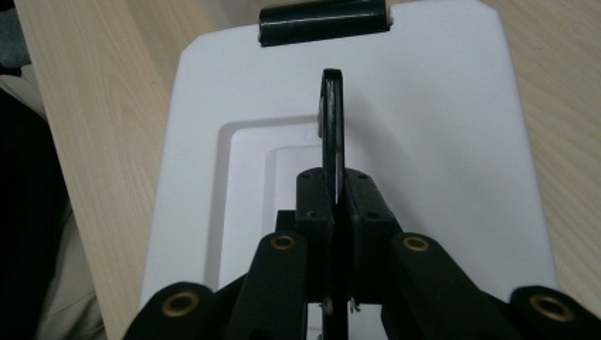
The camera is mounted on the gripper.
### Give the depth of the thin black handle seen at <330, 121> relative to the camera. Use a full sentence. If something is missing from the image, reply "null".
As far as I can tell, the thin black handle seen at <330, 121> is 9.4 centimetres from the camera.

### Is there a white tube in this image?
Nope.

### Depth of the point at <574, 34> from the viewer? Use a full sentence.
The scene depth at the point at <574, 34> is 24.3 centimetres.

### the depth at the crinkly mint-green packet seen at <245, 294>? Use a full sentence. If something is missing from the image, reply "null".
null

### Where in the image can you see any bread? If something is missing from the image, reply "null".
null

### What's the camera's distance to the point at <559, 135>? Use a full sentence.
The point at <559, 135> lies at roughly 21.8 centimetres from the camera.

